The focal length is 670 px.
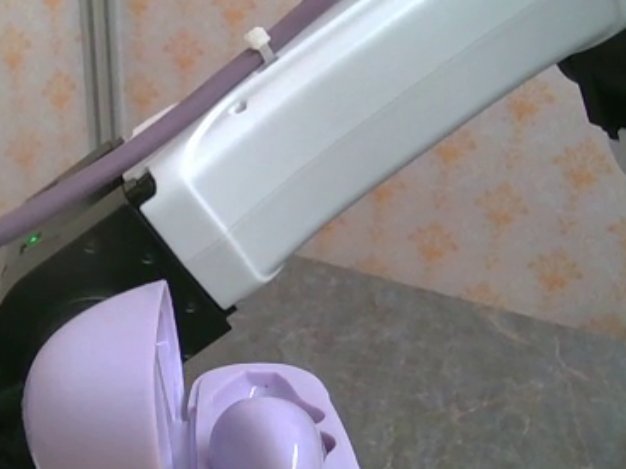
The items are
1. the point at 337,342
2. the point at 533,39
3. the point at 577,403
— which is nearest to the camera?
the point at 533,39

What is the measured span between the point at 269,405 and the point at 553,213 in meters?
0.728

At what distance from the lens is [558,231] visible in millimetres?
752

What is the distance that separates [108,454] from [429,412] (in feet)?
1.750

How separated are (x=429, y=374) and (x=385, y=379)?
1.71 inches

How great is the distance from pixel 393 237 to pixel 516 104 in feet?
0.692

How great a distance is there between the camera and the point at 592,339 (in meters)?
0.701

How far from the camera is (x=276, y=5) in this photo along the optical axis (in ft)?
2.622

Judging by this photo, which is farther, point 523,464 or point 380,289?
point 380,289

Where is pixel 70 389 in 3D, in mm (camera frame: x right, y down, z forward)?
(-24, 16, 65)

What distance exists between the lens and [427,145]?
0.226 m

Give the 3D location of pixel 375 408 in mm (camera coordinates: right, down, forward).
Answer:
(52, 148, 565)

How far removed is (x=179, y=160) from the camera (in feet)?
0.652

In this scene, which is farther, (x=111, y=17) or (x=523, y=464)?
(x=111, y=17)

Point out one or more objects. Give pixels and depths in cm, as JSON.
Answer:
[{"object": "lid", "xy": [97, 437], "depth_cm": 6.3}, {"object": "seated lilac earbud", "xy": [273, 463], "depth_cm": 6.6}]

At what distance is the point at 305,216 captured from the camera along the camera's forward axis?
0.711ft

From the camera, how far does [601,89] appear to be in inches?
11.59

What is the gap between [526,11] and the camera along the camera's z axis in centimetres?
21.8
